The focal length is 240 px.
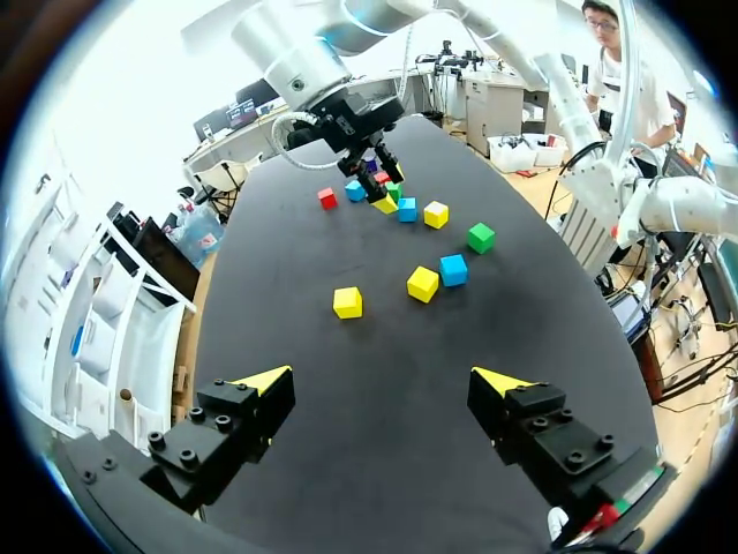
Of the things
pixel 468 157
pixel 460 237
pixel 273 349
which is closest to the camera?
pixel 273 349

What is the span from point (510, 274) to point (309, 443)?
351mm

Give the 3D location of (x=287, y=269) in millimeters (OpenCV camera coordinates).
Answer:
(-163, -24, 406)

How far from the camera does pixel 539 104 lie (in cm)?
150.5

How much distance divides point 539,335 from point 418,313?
0.166m

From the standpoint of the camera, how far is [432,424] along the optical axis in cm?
23.0

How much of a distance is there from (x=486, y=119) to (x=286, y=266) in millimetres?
2055

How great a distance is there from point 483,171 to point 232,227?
638mm

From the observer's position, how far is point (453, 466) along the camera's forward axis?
7.68 inches

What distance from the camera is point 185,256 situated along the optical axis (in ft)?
4.948

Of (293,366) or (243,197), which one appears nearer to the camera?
(293,366)

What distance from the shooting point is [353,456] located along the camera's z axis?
221 millimetres

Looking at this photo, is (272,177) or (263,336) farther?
(272,177)

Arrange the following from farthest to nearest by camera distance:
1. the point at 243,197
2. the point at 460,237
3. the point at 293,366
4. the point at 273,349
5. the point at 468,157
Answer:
the point at 243,197 > the point at 468,157 > the point at 460,237 > the point at 273,349 > the point at 293,366

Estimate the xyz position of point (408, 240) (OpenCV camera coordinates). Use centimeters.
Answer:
(4.6, -6.9, 39.2)

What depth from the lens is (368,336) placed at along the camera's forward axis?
0.308 meters

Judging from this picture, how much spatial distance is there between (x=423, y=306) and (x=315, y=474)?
0.844ft

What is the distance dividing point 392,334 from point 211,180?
85.34 inches

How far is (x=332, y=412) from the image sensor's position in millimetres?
255

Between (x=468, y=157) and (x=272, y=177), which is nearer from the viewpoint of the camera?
(x=468, y=157)

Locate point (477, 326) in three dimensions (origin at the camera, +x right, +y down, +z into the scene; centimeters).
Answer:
(12.3, 5.4, 28.7)

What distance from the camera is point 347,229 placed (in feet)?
1.435

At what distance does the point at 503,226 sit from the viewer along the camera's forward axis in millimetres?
373
